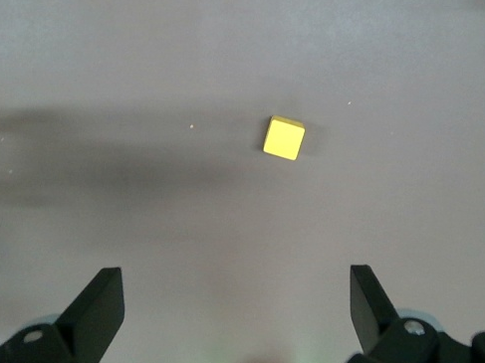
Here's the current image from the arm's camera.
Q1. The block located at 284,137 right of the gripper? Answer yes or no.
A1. yes

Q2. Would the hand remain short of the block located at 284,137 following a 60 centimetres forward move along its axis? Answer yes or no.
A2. no

